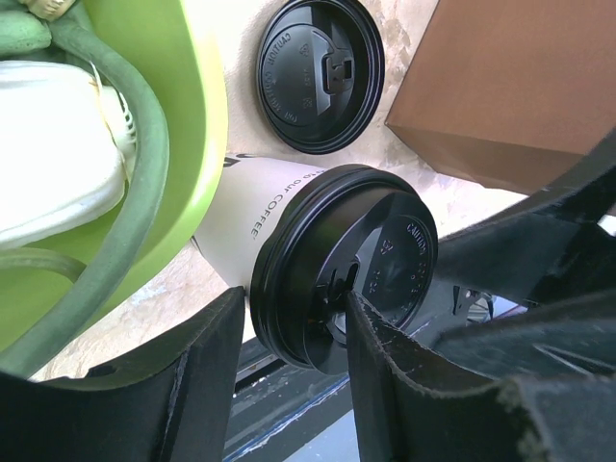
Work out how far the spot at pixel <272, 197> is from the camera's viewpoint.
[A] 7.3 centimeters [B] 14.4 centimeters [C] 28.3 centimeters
[B] 14.4 centimeters
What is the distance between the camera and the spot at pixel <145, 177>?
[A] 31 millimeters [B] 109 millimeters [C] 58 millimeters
[B] 109 millimeters
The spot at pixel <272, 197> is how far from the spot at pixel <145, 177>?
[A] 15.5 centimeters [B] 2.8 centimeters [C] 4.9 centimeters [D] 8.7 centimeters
[C] 4.9 centimeters
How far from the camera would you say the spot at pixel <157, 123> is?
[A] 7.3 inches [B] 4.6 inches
[B] 4.6 inches
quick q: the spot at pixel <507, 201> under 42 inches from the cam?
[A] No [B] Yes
[B] Yes
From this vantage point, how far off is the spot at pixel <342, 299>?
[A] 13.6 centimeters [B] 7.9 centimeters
[A] 13.6 centimeters
